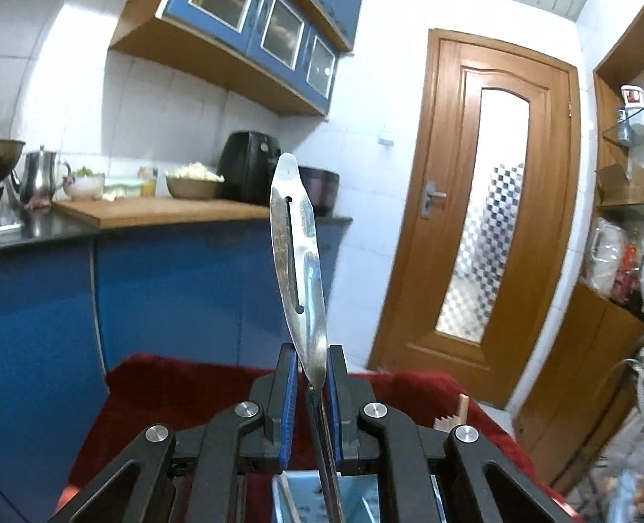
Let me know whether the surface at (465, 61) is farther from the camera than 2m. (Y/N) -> N
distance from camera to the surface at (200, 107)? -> About 1.0m from the camera.
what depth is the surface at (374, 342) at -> 1.5m from the camera.
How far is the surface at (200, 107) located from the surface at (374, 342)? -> Best guess: 1.4m.
